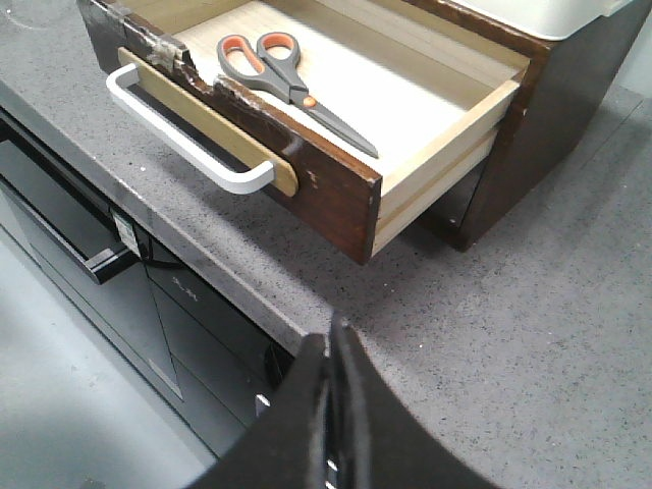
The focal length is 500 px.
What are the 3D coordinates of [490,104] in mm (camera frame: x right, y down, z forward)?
(114, -87, 344)

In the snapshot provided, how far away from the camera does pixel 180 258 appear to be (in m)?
0.513

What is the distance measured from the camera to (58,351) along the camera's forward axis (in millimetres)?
1312

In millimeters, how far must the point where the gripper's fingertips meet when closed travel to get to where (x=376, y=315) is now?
317

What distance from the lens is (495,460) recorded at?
35.6cm

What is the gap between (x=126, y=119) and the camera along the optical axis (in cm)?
58.0

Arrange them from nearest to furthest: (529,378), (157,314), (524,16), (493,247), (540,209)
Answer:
(524,16)
(529,378)
(493,247)
(540,209)
(157,314)

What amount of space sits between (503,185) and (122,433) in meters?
1.097

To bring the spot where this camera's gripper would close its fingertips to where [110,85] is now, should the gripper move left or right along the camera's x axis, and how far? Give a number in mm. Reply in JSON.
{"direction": "left", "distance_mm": 159}

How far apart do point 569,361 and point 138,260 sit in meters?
0.538

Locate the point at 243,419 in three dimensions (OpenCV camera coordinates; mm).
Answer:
(-121, 287, 776)

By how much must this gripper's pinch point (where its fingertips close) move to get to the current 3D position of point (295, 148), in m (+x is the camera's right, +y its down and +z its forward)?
(-0.019, -0.082, 0.183)

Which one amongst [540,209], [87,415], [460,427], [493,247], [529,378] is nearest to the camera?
[460,427]

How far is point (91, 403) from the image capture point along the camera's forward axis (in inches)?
48.35

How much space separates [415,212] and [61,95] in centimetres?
47.5

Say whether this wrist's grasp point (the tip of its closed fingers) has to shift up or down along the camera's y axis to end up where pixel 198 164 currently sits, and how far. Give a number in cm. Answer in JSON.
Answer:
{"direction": "up", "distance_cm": 7.7}

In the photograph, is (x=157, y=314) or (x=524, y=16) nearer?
(x=524, y=16)

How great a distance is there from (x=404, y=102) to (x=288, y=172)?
162 mm

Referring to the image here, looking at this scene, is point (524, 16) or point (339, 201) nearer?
point (339, 201)

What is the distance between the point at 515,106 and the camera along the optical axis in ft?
1.198

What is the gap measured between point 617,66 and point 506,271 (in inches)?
9.82

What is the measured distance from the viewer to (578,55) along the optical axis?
0.379 meters

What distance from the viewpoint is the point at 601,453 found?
36.4cm

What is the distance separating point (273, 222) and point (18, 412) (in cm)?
107.5

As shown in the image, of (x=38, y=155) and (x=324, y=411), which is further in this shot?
(x=38, y=155)

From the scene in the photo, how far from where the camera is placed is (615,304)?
45.7cm

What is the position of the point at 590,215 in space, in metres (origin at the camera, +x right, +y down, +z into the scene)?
(0.283, -0.018, 0.534)
